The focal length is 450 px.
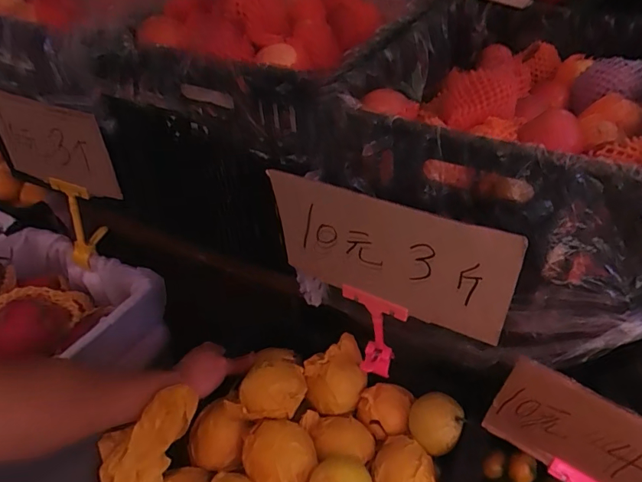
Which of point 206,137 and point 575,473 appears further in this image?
point 206,137

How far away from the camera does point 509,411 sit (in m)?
0.50

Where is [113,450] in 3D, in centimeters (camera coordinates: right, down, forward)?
(-22.9, 23.4, 51.3)

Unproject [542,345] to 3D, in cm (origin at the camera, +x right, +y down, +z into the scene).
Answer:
(22.3, 10.5, 43.1)

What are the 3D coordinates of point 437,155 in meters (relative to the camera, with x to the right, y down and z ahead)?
(0.107, -0.077, 0.404)

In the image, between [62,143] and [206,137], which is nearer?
[206,137]

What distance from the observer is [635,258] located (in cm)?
37.9

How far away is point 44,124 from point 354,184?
55.3 cm

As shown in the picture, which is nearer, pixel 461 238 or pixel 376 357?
pixel 461 238

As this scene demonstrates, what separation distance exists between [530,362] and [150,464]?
43.0 centimetres

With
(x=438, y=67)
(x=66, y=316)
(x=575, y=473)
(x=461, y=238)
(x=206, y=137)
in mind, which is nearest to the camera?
(x=461, y=238)

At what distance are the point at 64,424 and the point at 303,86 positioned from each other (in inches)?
15.20

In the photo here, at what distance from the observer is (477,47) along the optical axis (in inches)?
29.43

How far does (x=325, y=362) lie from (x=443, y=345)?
17.6 centimetres

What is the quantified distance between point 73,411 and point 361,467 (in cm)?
29.9

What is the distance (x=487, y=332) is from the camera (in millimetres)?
452

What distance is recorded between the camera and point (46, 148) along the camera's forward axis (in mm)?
765

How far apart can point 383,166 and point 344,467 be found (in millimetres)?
333

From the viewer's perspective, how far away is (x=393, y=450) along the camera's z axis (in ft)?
1.74

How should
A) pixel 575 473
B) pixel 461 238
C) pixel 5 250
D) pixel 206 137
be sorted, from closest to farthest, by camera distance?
pixel 461 238
pixel 575 473
pixel 206 137
pixel 5 250

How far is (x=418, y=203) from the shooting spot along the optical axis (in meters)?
0.42

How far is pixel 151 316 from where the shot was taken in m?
0.80

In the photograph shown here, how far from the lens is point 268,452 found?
50.9 cm
